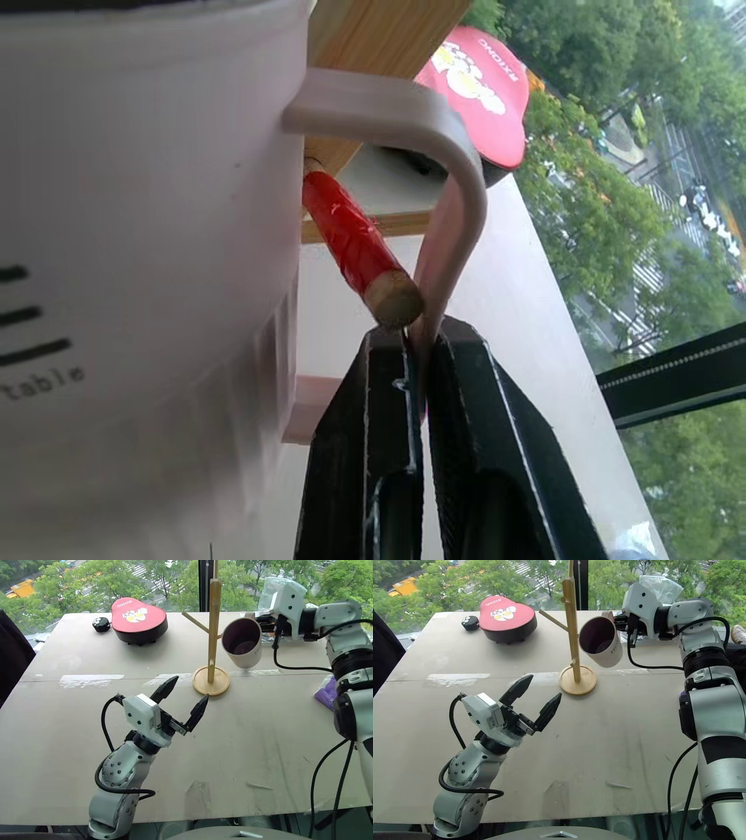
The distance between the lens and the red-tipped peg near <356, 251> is 0.08 meters.
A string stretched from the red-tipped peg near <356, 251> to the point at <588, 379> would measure 0.44 meters.
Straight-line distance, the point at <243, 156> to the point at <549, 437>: 0.06 meters.
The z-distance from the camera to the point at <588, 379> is 0.45 meters.
